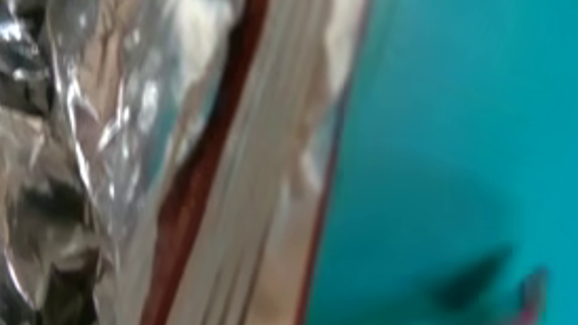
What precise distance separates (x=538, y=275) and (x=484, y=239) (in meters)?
0.010

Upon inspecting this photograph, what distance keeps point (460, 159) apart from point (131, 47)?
0.055 meters

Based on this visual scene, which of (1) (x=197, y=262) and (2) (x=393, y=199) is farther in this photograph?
(2) (x=393, y=199)

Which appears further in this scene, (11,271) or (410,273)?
(410,273)

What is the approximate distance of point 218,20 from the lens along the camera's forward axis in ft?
0.278

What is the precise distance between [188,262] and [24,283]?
2.9 centimetres

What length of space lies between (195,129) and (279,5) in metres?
0.018

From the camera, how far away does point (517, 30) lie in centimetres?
11.4

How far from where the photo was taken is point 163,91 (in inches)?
3.37

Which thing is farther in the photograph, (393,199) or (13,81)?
(393,199)

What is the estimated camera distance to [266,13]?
0.083m

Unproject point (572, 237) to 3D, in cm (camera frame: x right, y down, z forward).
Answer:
(4.3, 1.2, 11.7)

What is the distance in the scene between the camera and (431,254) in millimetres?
115

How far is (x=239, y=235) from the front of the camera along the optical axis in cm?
7.4

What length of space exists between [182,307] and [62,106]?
36 millimetres

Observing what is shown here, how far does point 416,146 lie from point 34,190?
2.32 inches

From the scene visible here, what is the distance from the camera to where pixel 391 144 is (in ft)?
0.369

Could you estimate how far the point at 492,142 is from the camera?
114mm

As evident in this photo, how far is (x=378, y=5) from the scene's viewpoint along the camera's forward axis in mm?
111

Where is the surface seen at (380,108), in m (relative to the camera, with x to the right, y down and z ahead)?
(0.014, -0.008, 0.112)

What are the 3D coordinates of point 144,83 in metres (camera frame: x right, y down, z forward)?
(-0.019, -0.010, 0.087)
